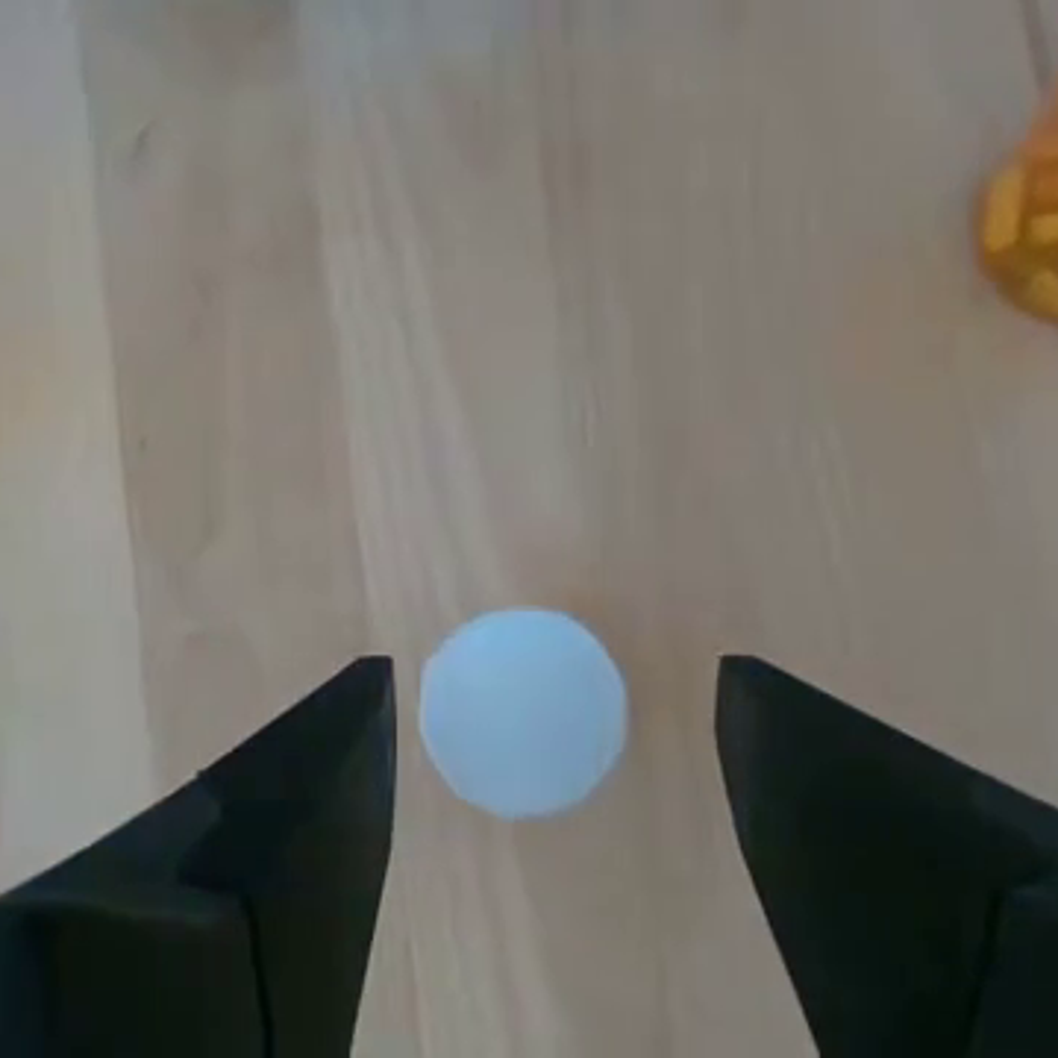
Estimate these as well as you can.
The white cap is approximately 1 inch in width.
